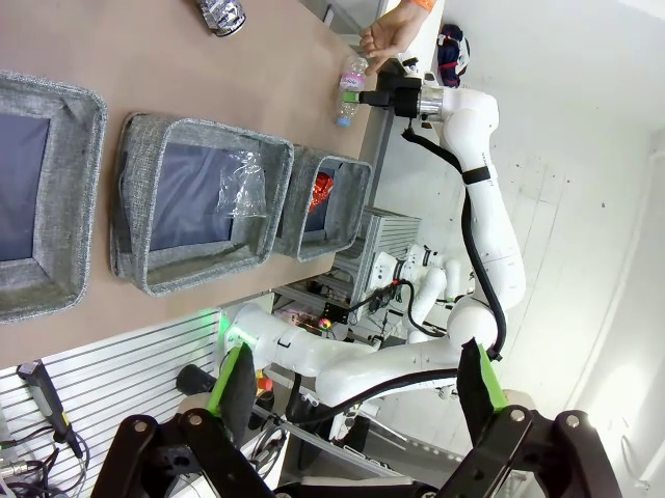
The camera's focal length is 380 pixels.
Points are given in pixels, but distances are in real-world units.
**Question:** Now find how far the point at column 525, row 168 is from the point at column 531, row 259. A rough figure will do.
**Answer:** About 0.8 meters.

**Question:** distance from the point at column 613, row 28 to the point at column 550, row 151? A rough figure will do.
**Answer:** It's about 1.7 meters.

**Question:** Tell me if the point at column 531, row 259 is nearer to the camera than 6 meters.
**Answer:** Yes

